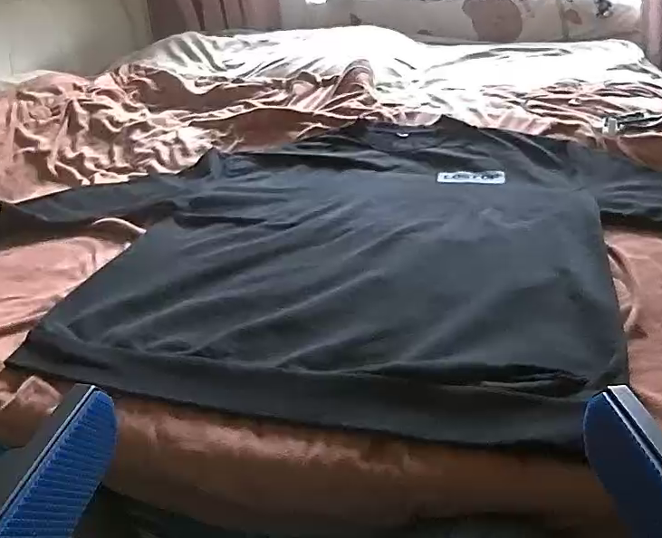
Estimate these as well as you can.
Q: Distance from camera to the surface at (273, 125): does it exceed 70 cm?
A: Yes
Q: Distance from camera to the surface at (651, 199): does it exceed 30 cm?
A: Yes
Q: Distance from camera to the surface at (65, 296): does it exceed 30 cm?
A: Yes
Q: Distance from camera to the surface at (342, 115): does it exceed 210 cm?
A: No
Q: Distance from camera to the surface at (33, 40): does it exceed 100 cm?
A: Yes
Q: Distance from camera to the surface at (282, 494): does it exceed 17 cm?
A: Yes
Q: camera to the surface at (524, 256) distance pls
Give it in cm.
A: About 54.0 cm
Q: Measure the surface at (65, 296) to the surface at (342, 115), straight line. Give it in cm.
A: About 60.0 cm
